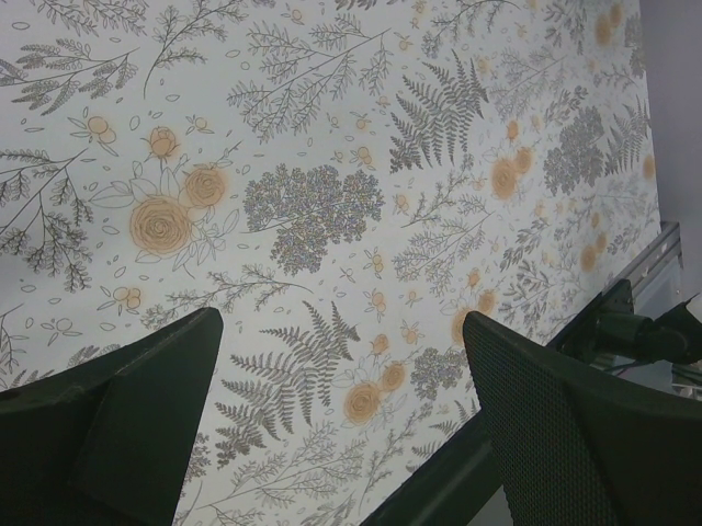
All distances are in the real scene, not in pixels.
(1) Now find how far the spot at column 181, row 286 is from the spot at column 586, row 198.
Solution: About 0.537m apart.
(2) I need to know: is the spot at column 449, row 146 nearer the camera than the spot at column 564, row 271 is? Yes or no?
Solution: Yes
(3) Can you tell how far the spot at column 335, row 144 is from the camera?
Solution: About 0.358m.
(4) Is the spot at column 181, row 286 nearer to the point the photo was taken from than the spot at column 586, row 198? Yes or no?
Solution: Yes
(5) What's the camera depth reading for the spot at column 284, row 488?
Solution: Looks like 0.365m.
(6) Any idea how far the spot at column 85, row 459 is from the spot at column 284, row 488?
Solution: Around 0.331m.
